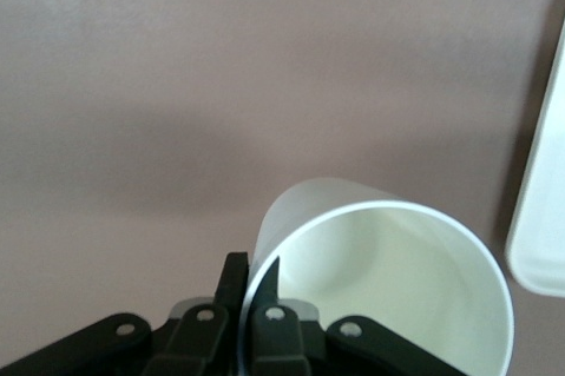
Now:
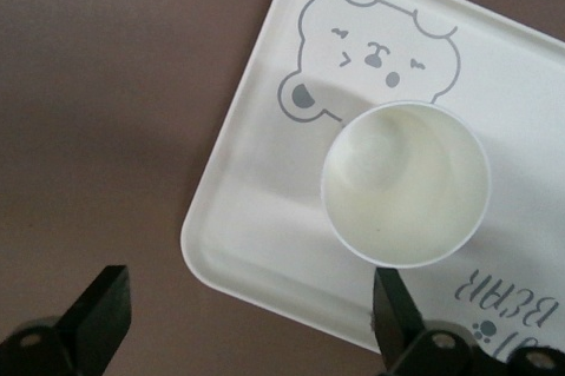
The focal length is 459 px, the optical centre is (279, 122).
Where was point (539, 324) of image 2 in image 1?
out of view
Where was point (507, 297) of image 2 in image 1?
out of view
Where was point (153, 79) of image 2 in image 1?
[450, 126]
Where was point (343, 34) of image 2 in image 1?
out of view
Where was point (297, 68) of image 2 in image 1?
out of view
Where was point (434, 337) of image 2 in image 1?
on the gripper
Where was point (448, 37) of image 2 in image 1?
out of view
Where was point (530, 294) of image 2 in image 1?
out of view
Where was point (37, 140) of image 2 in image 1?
hidden
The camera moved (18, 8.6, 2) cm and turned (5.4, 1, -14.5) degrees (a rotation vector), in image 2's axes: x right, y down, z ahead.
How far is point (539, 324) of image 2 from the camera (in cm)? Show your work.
Match in image 1: out of view, so can't triangulate
Depth by eye: about 29.4 cm
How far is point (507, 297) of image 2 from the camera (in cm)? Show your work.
Match in image 1: out of view, so can't triangulate
Depth by eye: about 29.2 cm
